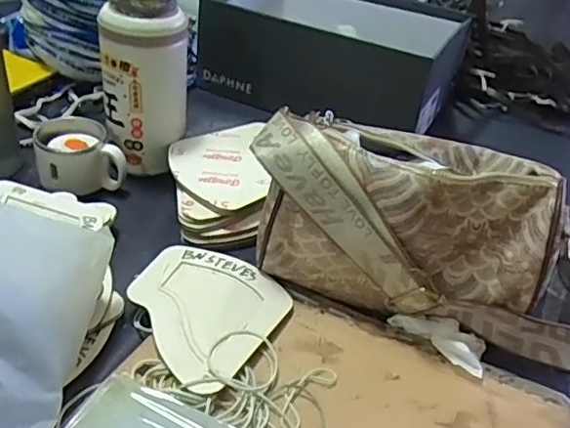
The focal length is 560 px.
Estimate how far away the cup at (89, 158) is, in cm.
55.9
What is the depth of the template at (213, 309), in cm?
42.2
